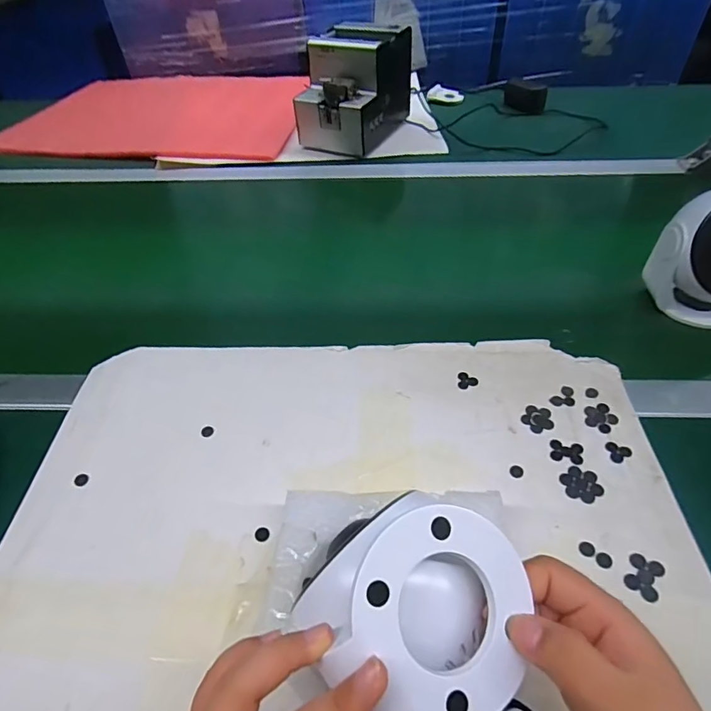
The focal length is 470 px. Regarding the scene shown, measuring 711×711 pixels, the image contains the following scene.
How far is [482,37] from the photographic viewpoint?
1015 mm

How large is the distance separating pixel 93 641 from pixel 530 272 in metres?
1.473

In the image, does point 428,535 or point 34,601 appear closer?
point 428,535

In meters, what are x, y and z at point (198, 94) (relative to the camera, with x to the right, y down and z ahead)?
(-0.334, -0.556, 1.006)

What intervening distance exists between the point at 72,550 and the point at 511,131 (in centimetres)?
82.2

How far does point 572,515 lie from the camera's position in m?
0.347

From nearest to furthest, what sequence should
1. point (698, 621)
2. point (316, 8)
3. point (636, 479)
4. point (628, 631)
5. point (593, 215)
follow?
point (628, 631) < point (698, 621) < point (636, 479) < point (316, 8) < point (593, 215)

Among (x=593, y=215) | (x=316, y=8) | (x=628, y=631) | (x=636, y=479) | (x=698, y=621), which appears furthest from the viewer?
(x=593, y=215)

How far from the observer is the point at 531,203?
141.7 cm

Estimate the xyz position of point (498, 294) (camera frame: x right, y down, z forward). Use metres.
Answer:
(0.462, -0.197, 1.534)

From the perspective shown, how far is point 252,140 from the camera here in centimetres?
86.1

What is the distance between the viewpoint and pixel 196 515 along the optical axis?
0.359m

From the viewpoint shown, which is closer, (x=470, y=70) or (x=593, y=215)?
(x=470, y=70)

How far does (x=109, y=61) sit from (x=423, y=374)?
1.918m

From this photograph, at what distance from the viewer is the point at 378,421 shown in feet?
1.340

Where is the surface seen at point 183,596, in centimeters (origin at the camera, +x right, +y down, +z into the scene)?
(-11.5, 16.1, 31.6)

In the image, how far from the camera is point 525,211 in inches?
56.42

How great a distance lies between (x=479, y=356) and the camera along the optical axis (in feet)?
1.476

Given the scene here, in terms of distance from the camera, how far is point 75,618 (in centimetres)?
30.9

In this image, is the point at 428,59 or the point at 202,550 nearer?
the point at 202,550

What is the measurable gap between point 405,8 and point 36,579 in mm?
1127

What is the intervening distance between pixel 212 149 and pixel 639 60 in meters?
0.930

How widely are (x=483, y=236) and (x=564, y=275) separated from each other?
27.9 cm
